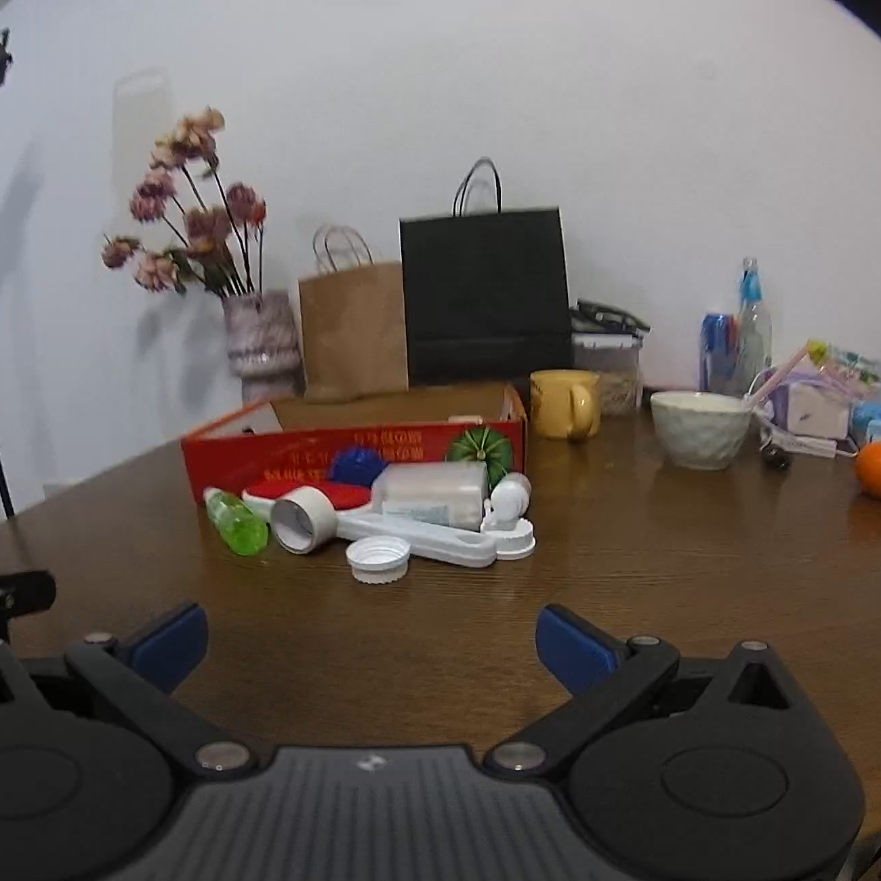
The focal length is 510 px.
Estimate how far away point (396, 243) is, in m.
0.819
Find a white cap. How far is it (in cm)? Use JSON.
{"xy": [381, 558], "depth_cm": 31.7}
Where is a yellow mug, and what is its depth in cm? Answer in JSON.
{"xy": [562, 396], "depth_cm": 59.4}
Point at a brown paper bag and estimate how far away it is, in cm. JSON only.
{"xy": [351, 307], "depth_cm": 82.5}
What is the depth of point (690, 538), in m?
0.318
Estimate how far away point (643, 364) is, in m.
0.760
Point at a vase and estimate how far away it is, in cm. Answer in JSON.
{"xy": [261, 329], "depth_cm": 82.9}
